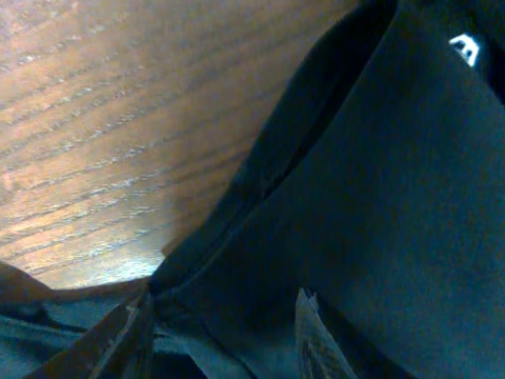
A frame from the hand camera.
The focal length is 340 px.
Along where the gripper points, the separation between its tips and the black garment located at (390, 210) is 0.9 inches.
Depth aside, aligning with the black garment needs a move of 2.1 inches right and 0.8 inches up.
